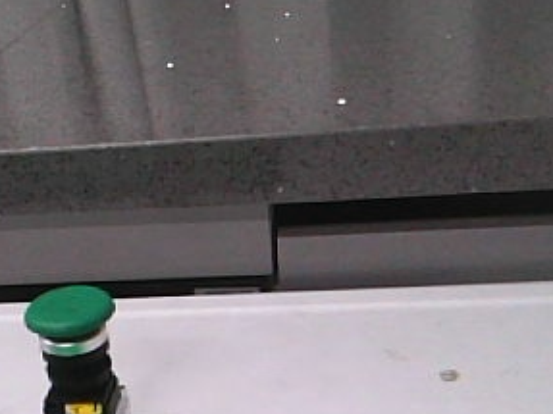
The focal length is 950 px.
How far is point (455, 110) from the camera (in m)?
0.504
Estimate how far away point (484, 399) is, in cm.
43.9
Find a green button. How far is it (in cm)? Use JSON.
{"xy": [68, 312], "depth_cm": 39.7}
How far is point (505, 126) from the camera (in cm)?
48.2
